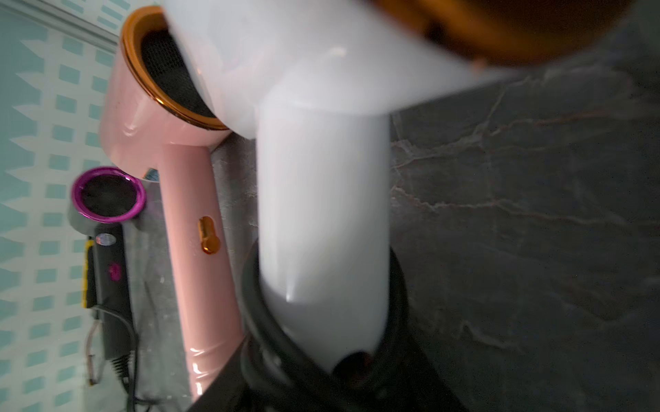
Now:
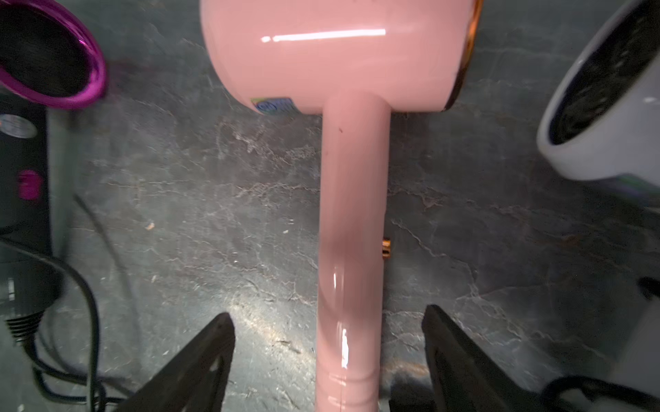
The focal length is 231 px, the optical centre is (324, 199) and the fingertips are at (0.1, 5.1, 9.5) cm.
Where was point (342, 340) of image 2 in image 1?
[184, 321]
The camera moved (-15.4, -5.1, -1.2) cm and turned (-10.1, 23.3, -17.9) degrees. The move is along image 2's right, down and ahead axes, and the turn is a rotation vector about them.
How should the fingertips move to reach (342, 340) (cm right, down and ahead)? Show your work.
Match in image 1: (184, 321)
Lens distortion: small
With the camera's turn undone = (184, 321) rotated by (10.1, -23.3, 17.9) degrees = (-23, 234)
Disparity in x = -23 - 342 = -365 px
Pixels from centre = -23 - 324 = -347 px
Depth = (focal length · move right - pixels from centre · move ahead) / disparity = (231 · (-15.4) - (-347) · (-1.2)) / (-365) = (-3557.4 - 416.4) / (-365) = -3973.8 / (-365) = 10.9 cm
Right of the camera ≈ 0.8 cm
Down from the camera ≈ 6.2 cm
Offset = (right, down, depth) - fingertips = (0.8, 6.2, 10.9) - (0.1, 5.1, 9.5) = (0.7, 1.1, 1.4) cm
Would closing now pinch that exact spot? maybe
